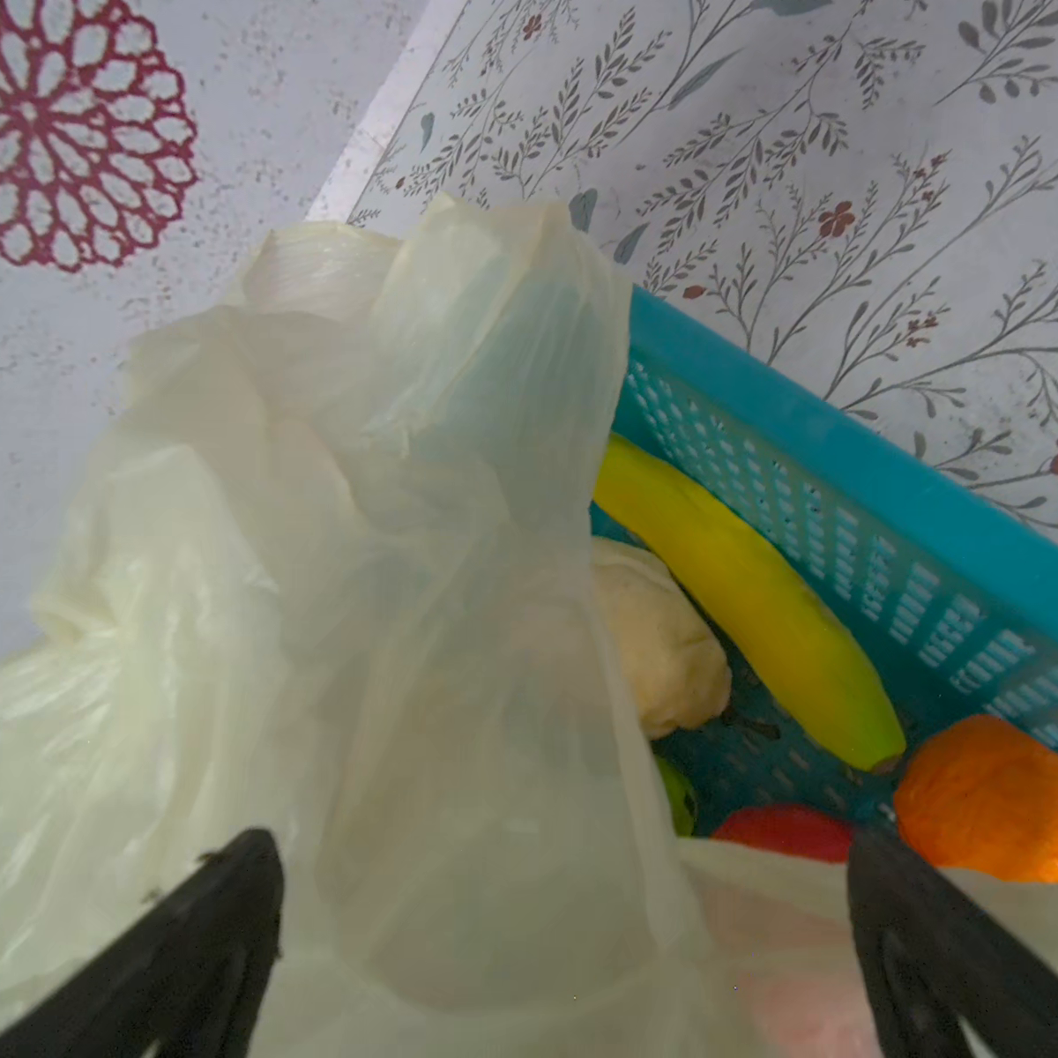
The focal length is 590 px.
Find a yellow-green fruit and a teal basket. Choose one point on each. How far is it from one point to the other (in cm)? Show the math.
Yellow-green fruit: pixel (802, 651), depth ≈ 19.6 cm
Teal basket: pixel (990, 626), depth ≈ 13.4 cm
Gap across the image ≈ 2.6 cm
Depth gap = 19.6 − 13.4 = 6.2 cm
Straight-line distance = √(gap across the image² + depth gap²) = √(2.6² + 6.2²) = 6.7 cm
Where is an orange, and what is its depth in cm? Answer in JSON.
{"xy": [1002, 809], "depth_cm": 15.2}
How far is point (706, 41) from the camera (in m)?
0.297
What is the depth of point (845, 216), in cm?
24.4
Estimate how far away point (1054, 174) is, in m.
0.206
